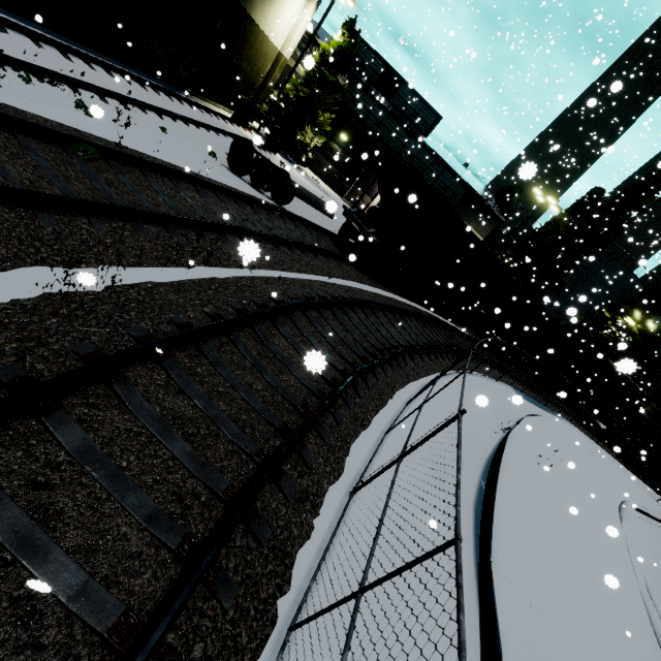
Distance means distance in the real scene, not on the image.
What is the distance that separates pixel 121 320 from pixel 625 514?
20.5 m

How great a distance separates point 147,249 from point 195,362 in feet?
8.46

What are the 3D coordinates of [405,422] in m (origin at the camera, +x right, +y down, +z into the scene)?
(1.74, 2.14, 7.66)

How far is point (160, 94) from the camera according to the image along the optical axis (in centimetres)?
1373

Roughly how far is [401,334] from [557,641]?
8293 mm

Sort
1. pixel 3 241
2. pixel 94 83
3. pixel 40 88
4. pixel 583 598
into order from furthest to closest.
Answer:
1. pixel 94 83
2. pixel 40 88
3. pixel 583 598
4. pixel 3 241

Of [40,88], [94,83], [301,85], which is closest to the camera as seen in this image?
[40,88]

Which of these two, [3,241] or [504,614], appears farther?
[504,614]

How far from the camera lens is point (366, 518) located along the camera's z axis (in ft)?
15.7

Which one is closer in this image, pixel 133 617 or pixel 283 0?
pixel 133 617

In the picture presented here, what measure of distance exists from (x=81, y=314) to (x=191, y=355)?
137 cm

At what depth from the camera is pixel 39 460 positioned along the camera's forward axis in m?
2.75

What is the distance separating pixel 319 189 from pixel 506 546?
80.0 ft

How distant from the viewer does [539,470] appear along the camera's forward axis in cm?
1116

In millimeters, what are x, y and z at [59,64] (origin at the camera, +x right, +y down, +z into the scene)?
(-7370, -7230, 8984)

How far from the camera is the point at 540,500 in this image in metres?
9.30

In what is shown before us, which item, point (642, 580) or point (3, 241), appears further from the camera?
point (642, 580)

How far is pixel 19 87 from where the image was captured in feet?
22.4

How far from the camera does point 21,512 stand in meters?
2.45

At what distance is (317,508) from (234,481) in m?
1.27

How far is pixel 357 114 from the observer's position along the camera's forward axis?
2753cm

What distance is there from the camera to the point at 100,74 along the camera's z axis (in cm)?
1058

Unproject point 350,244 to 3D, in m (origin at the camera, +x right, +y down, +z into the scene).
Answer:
(1.03, -4.40, 16.88)
